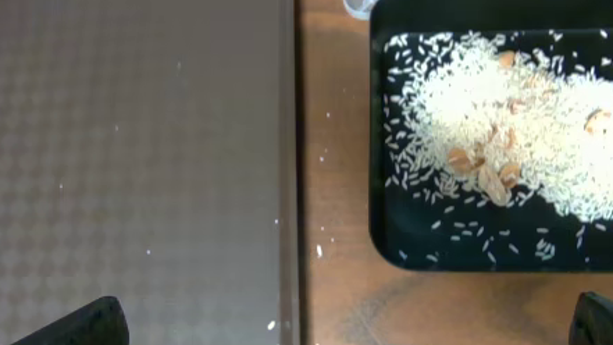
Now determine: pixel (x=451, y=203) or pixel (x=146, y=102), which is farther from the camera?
pixel (x=146, y=102)
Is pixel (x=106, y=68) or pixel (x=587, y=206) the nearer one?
pixel (x=587, y=206)
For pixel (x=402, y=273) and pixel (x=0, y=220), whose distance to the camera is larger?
pixel (x=0, y=220)
